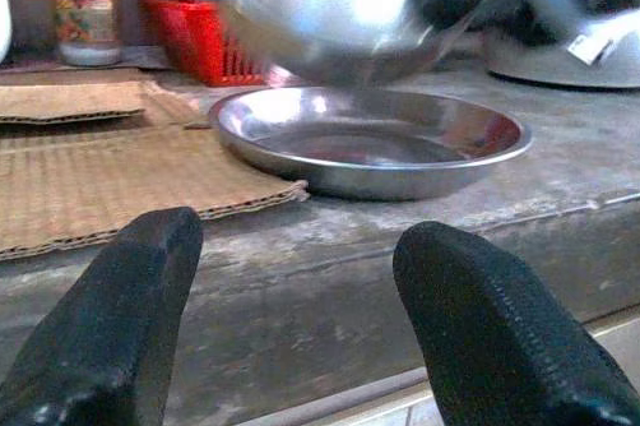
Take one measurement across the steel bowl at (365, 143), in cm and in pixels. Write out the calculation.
True size ≈ 15.0 cm
Edges: (220, 137), (524, 151)
Size in pixels = √((524 − 220)² + (151 − 137)²) = 304 px
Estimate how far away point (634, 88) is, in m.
0.553
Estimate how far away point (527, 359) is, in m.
0.062
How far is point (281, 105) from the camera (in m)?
0.357
